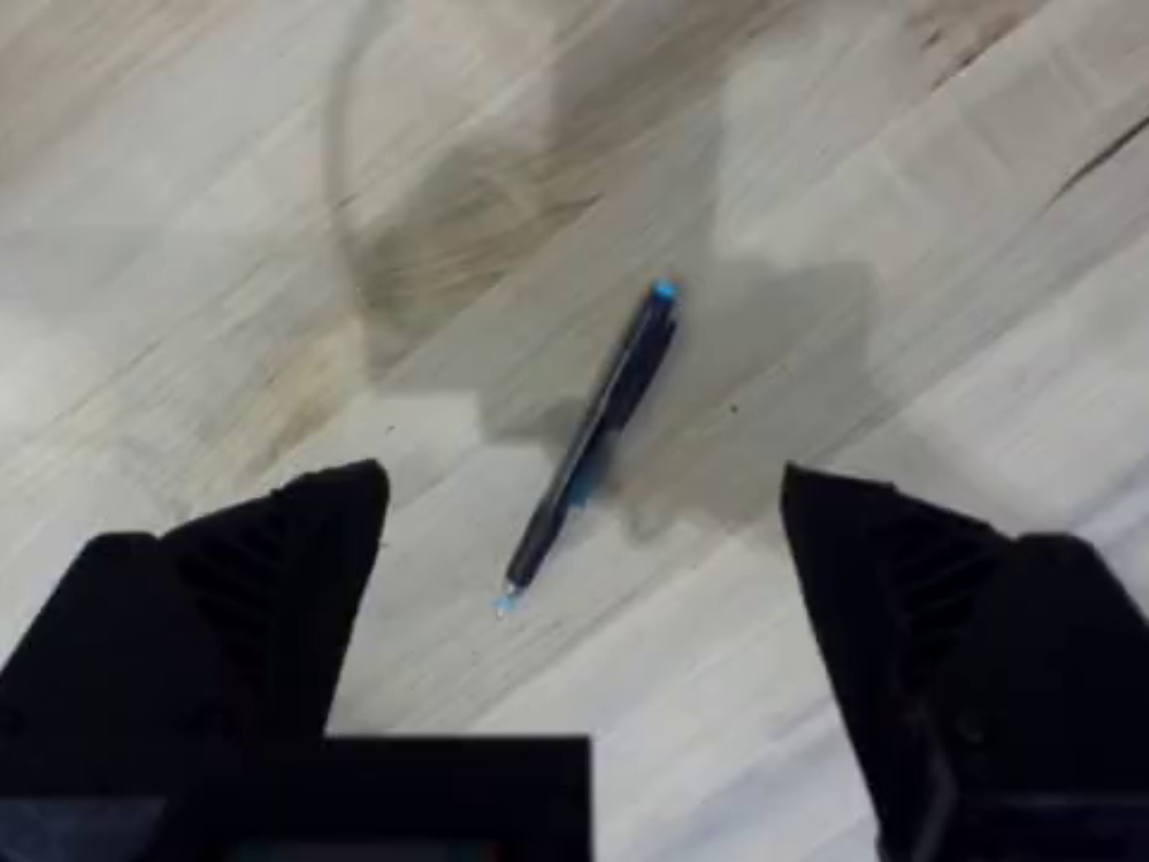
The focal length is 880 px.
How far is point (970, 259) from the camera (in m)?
0.328
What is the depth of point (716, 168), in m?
0.317
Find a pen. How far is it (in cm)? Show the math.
Position in the image: (590, 451)
Opposite edges: (518, 597), (674, 284)
Apparent span = √((674 - 518)² + (597 - 284)²) = 350 px
Physical span ≈ 13.9 cm
Depth = focal length × physical span / apparent span = 880 × 13.9 / 350 = 34.9 cm
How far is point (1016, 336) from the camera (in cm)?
33.6
